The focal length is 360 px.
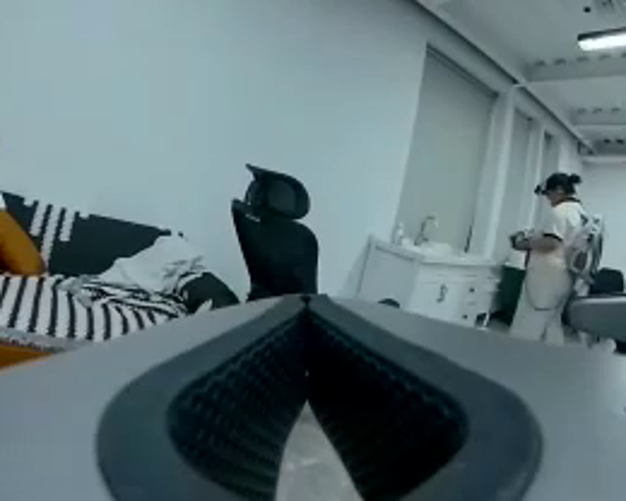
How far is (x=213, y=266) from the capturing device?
2077 millimetres

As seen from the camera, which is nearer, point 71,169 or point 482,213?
point 71,169

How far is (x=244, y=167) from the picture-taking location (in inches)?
79.36

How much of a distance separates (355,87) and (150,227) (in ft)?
5.22

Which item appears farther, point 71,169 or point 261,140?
point 261,140

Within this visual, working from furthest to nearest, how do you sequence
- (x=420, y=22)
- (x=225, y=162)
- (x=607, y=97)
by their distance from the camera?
(x=607, y=97) > (x=420, y=22) > (x=225, y=162)

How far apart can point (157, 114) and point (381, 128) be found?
1588mm

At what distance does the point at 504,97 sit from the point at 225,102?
329.2 cm

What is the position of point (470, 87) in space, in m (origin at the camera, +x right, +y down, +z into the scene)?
(1.634, -1.549, 3.275)

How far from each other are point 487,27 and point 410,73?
1.07 m

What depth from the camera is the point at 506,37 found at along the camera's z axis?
284.8 centimetres

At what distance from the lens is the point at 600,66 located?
276.3 centimetres

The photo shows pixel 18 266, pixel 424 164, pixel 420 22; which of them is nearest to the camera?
pixel 18 266

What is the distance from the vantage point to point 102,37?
137.9cm

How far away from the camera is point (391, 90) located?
8.221 ft

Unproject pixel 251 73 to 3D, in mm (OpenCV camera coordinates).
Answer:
(-352, -982, 1870)

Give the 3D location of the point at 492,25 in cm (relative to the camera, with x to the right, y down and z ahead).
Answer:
(169.5, -192.7, 269.2)

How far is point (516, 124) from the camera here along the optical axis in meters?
3.92

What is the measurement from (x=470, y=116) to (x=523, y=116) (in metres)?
1.26

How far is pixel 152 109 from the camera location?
1639 millimetres

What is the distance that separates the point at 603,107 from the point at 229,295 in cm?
518.4

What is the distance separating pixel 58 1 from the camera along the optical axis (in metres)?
1.20

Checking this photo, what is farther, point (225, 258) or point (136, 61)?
point (225, 258)
